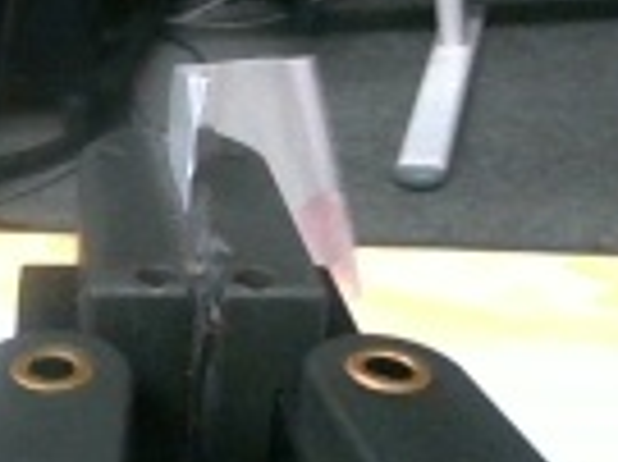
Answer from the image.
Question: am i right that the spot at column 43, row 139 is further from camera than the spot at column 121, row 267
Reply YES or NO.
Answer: YES

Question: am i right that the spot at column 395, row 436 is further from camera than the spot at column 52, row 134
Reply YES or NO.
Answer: NO

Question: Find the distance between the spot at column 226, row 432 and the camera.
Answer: It's about 9 cm away.

